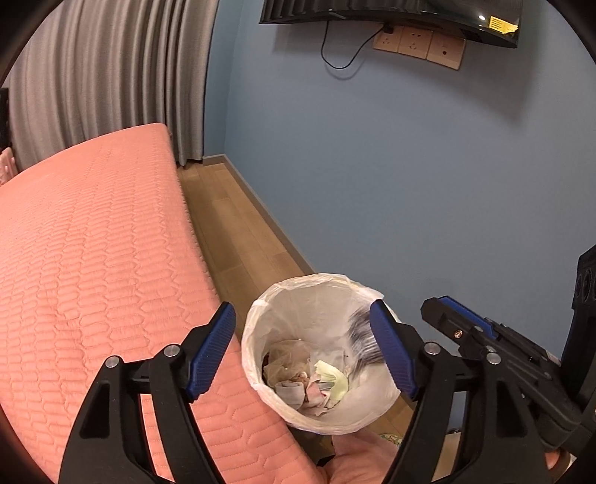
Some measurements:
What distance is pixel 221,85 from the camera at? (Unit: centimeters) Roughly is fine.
132 cm

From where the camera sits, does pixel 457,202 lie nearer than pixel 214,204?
yes

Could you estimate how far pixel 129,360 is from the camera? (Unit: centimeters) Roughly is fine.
22 cm

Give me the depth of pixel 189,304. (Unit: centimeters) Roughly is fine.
32 cm

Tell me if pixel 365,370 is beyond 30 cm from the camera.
yes

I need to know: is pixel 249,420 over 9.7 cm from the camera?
yes

